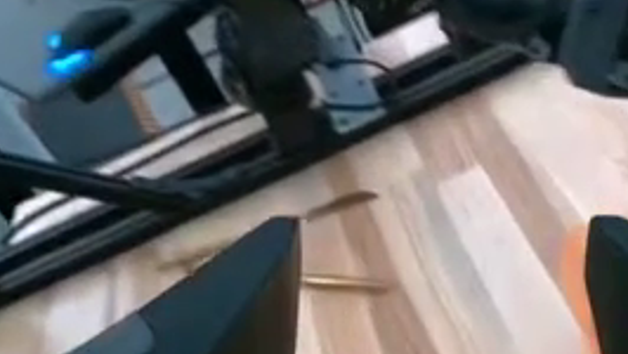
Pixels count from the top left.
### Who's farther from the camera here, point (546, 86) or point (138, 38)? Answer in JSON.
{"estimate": "point (138, 38)"}

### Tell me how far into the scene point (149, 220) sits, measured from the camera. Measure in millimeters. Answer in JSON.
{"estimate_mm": 779}

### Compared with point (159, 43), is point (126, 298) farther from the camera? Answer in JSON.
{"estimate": false}

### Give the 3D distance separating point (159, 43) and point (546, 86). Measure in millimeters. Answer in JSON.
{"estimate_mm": 577}

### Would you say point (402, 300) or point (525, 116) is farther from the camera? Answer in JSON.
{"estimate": "point (525, 116)"}

